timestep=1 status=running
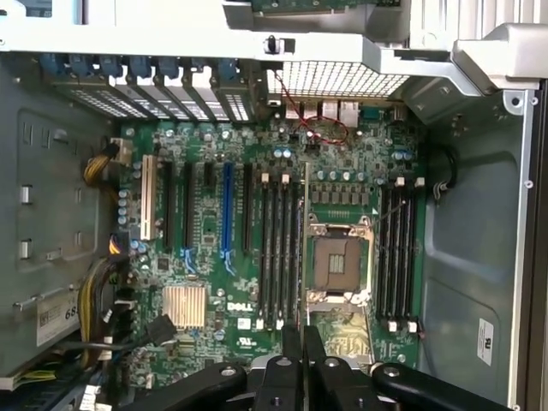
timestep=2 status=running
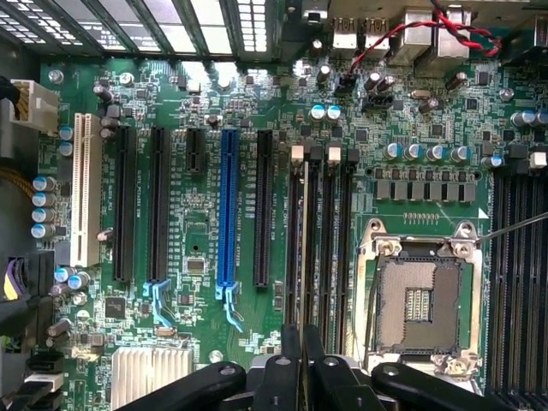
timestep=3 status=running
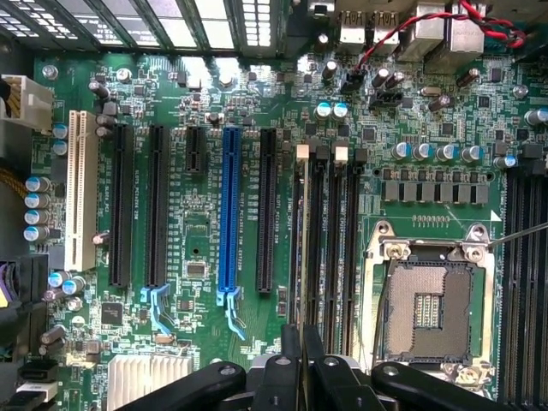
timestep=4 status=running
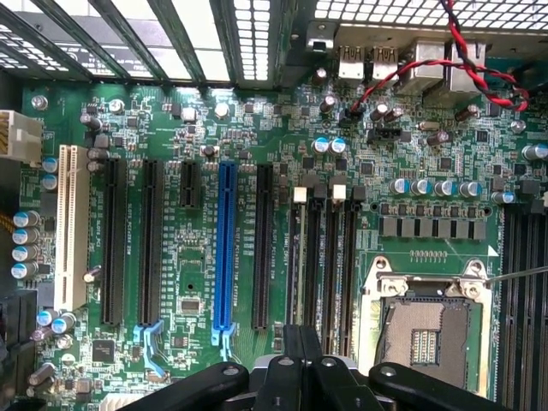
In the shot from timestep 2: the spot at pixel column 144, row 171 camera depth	20.1 cm
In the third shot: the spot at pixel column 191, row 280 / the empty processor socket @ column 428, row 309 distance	13.8 cm
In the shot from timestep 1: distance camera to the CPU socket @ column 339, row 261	35.5 cm
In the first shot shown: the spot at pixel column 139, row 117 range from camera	34.1 cm
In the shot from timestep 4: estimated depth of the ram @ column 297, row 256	19.0 cm
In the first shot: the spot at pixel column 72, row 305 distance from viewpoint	29.4 cm
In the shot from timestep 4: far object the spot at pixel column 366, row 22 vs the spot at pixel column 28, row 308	the spot at pixel column 28, row 308
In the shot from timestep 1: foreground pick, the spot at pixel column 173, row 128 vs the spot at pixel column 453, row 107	the spot at pixel column 453, row 107
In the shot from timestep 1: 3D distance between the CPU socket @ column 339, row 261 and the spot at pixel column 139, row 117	25.4 cm
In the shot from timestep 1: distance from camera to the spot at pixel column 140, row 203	35.4 cm
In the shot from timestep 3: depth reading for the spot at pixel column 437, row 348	19.4 cm
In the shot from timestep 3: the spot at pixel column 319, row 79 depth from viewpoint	19.4 cm
